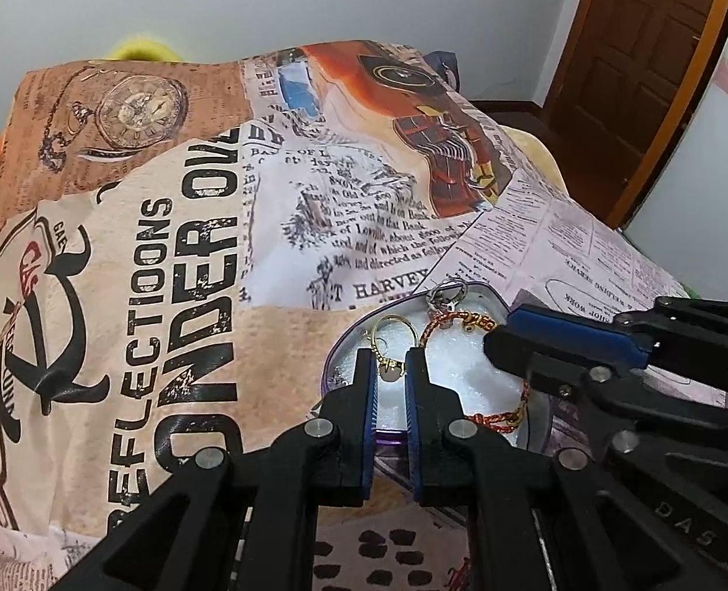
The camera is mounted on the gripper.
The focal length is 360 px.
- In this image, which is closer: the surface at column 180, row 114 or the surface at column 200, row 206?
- The surface at column 200, row 206.
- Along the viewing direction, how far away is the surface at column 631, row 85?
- About 111.9 centimetres.
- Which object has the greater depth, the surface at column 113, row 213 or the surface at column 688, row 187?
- The surface at column 688, row 187.
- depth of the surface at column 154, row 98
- About 34.2 centimetres.
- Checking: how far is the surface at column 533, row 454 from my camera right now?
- About 6.8 centimetres.
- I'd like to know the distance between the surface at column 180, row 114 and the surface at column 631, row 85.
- About 185.6 centimetres.
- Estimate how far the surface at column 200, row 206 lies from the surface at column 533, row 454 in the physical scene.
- About 22.4 centimetres.
